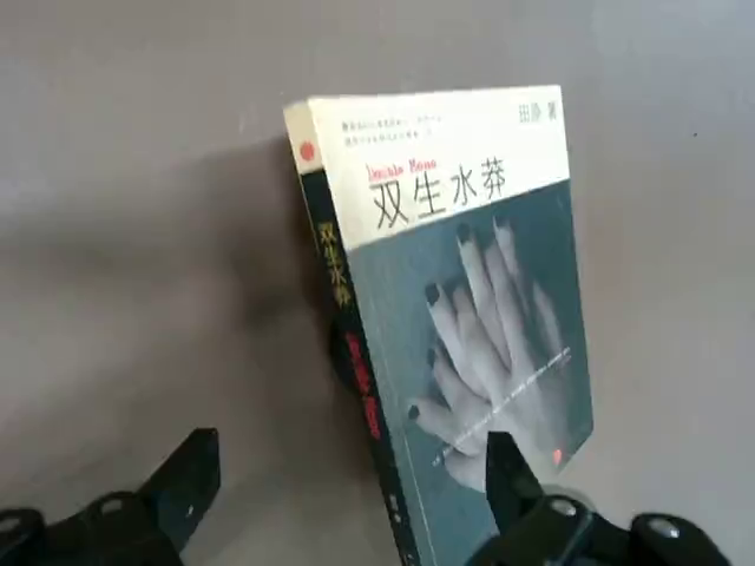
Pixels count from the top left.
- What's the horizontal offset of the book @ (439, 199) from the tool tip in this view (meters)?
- 0.032 m right.
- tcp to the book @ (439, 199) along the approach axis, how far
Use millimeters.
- Approx. 43 mm.
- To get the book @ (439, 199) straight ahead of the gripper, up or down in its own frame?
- Up.
